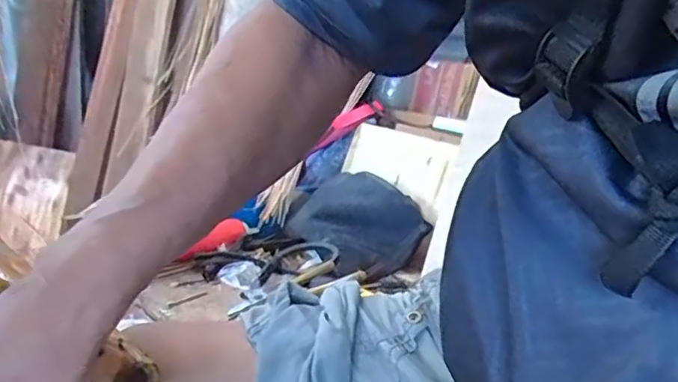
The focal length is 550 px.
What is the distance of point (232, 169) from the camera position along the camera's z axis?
11.21 inches

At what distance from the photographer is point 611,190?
21.0 cm

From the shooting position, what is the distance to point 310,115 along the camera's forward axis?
0.329 meters

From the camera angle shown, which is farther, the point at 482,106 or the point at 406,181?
the point at 406,181

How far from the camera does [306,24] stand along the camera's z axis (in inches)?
12.25

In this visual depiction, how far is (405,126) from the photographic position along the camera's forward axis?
1.027 meters

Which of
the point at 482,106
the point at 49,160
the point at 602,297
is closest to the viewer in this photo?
the point at 602,297

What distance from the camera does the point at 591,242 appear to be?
0.236 m

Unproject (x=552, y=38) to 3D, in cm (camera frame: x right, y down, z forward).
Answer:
(8.7, -6.2, 22.6)

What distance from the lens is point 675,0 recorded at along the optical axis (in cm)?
18.1

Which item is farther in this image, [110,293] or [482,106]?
[482,106]

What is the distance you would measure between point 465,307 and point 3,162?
1971mm

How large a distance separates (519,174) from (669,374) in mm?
103

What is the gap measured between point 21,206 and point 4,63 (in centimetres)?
45.5

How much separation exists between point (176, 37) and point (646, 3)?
148.9cm

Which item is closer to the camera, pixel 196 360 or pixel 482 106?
pixel 196 360

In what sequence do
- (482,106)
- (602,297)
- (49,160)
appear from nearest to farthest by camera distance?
(602,297)
(482,106)
(49,160)

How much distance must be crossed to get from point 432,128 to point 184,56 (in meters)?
0.785

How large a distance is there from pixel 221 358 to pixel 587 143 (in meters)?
0.296

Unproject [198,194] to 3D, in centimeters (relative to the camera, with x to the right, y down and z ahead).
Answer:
(-6.9, 0.2, 27.4)

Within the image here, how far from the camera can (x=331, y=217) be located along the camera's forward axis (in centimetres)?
91.0

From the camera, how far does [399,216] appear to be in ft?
2.926

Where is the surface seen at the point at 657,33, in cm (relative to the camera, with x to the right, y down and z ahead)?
(10.9, -5.4, 18.9)
